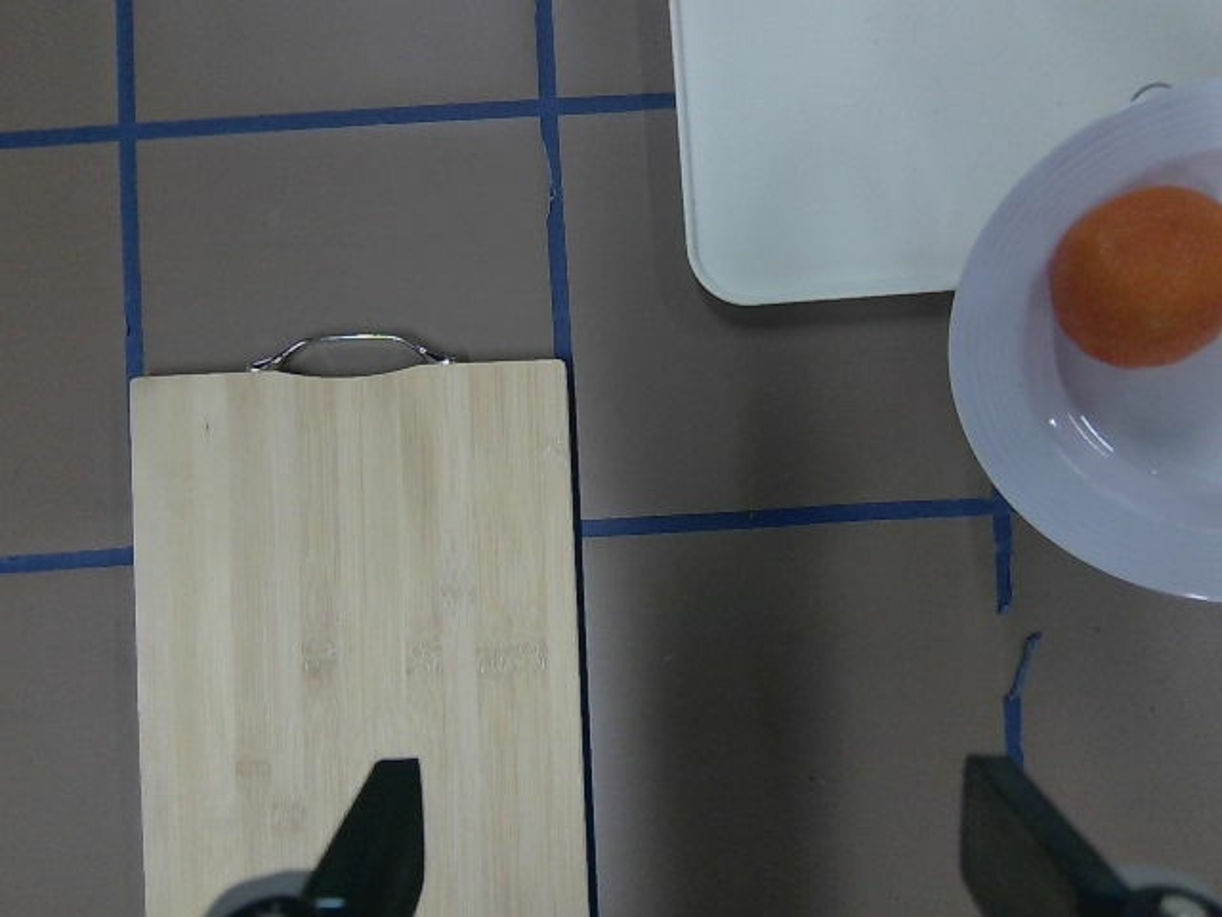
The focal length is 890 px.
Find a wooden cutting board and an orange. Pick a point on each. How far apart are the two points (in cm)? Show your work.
Wooden cutting board: at (358, 577), depth ≈ 48.3 cm
Orange: at (1135, 277), depth ≈ 34.2 cm
Offset in the image plane ≈ 36.7 cm
Depth offset = 48.3 - 34.2 = 14.1 cm
Distance = √(offset in the image plane² + depth offset²) = √(36.7² + 14.1²) = 39.3 cm
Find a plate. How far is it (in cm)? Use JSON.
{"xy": [1104, 453], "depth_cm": 37.8}
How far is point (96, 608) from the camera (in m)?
0.49
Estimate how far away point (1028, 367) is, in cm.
37.1
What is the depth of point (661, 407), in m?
0.49
